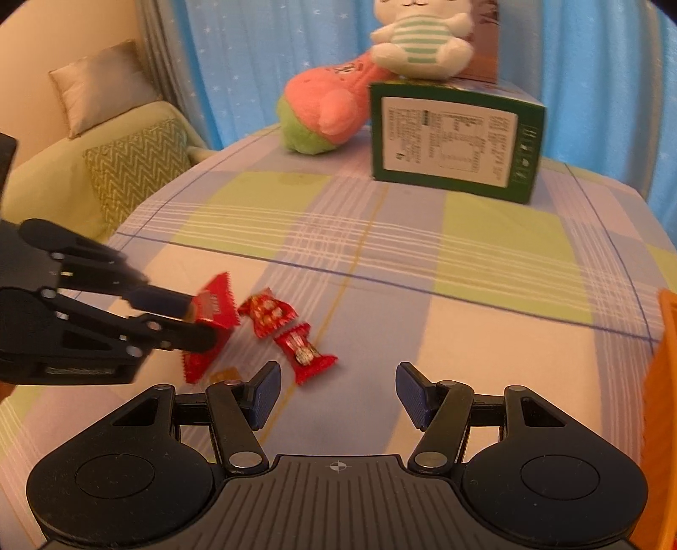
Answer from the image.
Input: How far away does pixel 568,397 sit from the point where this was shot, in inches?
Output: I'd estimate 6.6 in.
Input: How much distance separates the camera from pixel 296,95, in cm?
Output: It's 40.4 cm away.
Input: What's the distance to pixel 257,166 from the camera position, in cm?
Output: Around 45.5 cm.
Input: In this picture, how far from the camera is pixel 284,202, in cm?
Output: 36.3 cm from the camera.
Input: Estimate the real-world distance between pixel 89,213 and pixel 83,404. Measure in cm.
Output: Around 109.6 cm, point to point.
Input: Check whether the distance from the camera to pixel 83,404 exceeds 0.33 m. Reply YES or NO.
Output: NO
